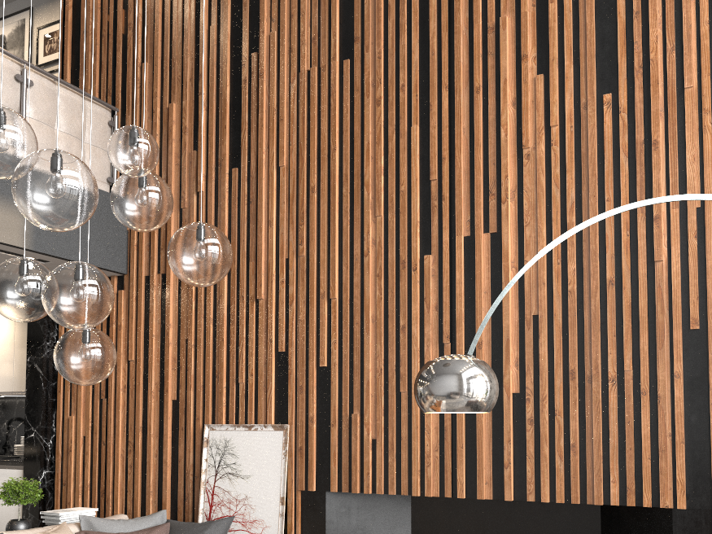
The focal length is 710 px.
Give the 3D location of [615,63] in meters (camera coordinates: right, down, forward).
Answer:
(1.48, -1.14, 4.29)

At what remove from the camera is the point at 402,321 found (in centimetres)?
455

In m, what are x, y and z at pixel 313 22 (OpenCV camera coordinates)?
(-0.29, -1.68, 5.35)

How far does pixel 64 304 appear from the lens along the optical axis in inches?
95.1

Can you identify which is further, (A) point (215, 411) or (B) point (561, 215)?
(A) point (215, 411)

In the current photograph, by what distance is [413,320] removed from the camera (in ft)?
14.8

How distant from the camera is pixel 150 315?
18.2ft

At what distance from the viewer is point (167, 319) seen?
17.9 feet

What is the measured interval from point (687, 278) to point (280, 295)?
2.61m

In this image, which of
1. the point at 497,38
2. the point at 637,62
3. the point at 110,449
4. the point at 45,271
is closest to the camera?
the point at 45,271

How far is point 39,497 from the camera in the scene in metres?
4.60

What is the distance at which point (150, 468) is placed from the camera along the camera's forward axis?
5.27 metres

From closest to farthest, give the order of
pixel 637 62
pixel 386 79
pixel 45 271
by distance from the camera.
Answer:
pixel 45 271 → pixel 637 62 → pixel 386 79

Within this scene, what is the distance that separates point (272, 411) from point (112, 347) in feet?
7.05

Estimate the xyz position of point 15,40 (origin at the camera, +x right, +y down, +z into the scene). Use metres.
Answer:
(-3.43, -2.24, 7.70)

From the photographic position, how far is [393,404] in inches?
176

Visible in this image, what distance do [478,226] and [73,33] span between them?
4181 millimetres

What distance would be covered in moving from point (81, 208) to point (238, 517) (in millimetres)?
3237

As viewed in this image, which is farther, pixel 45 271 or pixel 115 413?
pixel 115 413

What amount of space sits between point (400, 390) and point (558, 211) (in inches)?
56.4

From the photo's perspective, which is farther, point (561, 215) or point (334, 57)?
point (334, 57)

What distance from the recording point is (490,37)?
468cm

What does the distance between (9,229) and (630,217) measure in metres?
3.92
